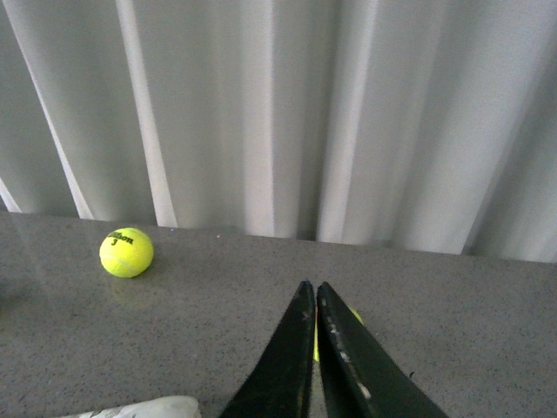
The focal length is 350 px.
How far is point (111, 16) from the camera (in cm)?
43.2
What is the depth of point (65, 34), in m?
0.434
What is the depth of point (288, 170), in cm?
51.7
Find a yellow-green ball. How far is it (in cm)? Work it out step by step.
Position in the image: (126, 252)
Edge pixels: (126, 228), (126, 277)
Span in pixels = 277 - 228 = 49 px
True span ≈ 6.6 cm
Distance from the camera = focal length * true span / span in pixels = 350 * 6.6 / 49 = 47.1 cm
